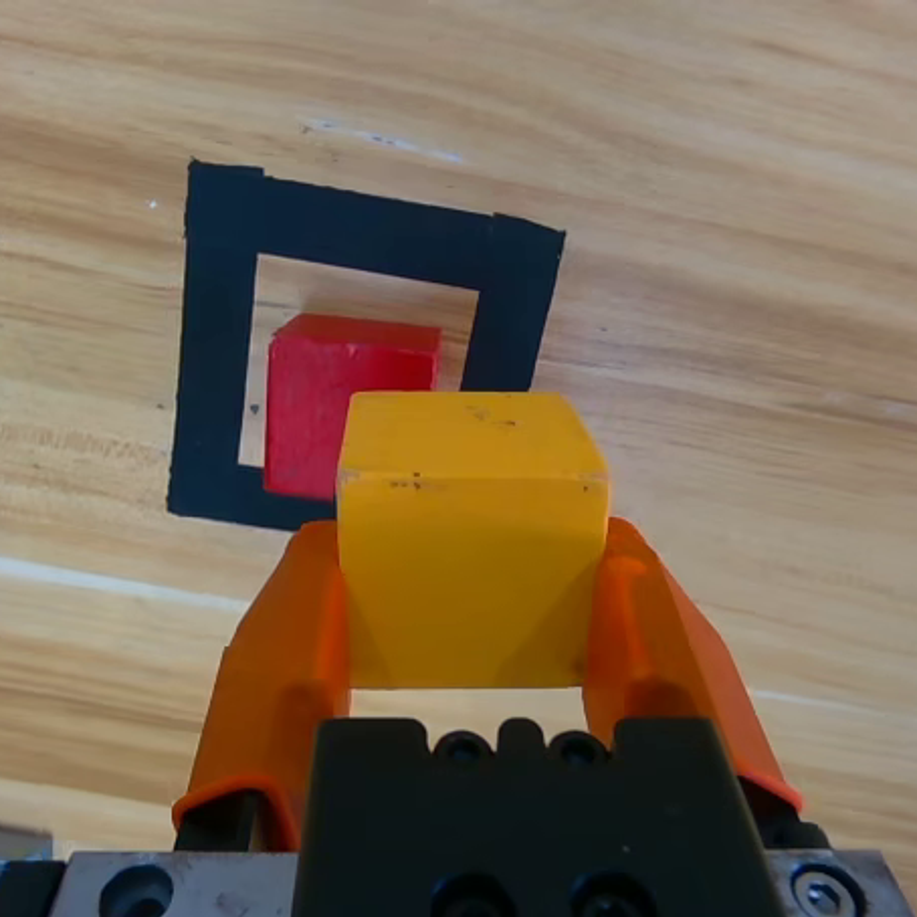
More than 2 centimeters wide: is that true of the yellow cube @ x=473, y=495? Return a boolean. true
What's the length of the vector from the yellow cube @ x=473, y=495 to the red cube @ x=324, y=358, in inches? 3
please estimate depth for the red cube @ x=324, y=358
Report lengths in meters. 0.19
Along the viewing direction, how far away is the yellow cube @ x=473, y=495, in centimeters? 12
